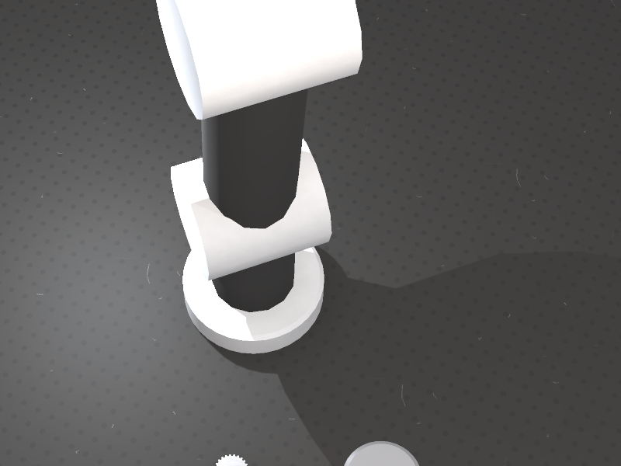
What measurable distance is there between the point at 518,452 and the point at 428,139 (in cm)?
36.1

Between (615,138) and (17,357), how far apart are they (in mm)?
665

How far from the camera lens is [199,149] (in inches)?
53.25

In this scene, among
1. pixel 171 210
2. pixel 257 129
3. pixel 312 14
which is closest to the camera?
pixel 312 14

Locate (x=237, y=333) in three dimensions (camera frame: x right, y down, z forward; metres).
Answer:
(-0.069, 0.095, 1.200)

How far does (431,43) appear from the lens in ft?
4.705

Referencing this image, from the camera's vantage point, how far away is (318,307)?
123.5 cm

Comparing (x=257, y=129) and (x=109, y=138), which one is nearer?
(x=257, y=129)

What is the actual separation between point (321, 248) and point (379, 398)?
0.173m

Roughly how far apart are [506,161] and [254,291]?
33.8 centimetres

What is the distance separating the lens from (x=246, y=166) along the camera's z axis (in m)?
0.975

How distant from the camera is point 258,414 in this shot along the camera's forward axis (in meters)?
1.196

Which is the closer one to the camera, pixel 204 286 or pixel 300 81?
pixel 300 81

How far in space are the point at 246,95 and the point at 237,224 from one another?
0.241 metres

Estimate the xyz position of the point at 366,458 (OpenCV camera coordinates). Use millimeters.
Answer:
(46, 185, 1045)

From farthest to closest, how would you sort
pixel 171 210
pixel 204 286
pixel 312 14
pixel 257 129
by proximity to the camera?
pixel 171 210 > pixel 204 286 > pixel 257 129 > pixel 312 14

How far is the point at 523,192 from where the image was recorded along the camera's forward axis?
1.331 meters

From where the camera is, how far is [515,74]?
141.2cm

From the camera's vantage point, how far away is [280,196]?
3.412 feet

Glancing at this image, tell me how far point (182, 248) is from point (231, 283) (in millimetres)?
132

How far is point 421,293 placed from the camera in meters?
1.266

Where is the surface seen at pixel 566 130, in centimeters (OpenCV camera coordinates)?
(27.6, -11.1, 137.4)
